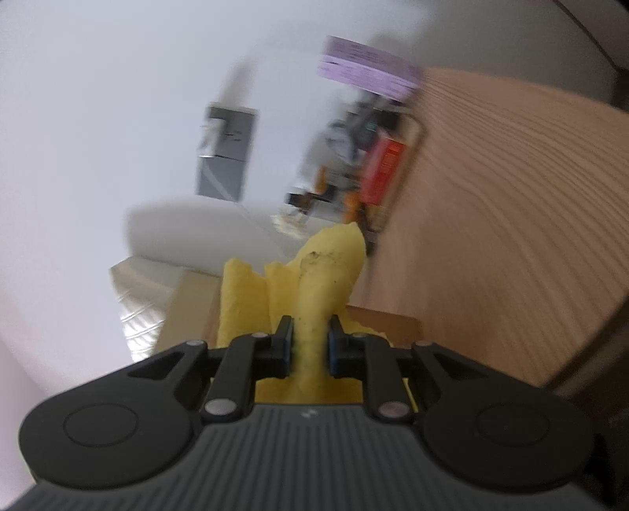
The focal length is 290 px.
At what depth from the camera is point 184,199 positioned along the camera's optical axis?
53.4 cm

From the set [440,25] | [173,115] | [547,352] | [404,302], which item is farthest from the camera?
[173,115]

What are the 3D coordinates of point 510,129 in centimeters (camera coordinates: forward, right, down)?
(13.4, 12.2, -7.4)

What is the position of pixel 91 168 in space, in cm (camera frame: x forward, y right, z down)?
(49.2, -45.5, -18.4)

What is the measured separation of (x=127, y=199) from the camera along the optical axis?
53.7 centimetres

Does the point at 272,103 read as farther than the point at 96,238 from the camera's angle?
No

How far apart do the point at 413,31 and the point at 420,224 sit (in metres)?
0.34

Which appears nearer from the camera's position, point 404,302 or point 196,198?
point 404,302

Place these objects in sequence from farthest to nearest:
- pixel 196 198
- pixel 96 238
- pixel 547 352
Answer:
1. pixel 96 238
2. pixel 196 198
3. pixel 547 352

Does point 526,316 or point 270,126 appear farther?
point 270,126

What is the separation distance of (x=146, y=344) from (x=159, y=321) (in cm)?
13.1

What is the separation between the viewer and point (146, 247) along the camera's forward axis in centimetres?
60.6

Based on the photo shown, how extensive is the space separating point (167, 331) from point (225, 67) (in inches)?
16.27

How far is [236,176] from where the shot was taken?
497 mm

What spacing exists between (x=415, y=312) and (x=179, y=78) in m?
0.48

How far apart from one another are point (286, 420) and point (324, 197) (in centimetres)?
41.7

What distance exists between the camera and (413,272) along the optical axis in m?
0.24

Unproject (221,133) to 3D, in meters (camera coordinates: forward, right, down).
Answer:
(0.434, -0.133, -0.193)

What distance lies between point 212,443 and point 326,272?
0.09 m

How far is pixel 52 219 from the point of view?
0.57 meters

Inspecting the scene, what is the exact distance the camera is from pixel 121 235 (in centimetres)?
59.1

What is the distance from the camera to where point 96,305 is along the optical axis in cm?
74.6

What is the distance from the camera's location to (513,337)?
0.365 ft
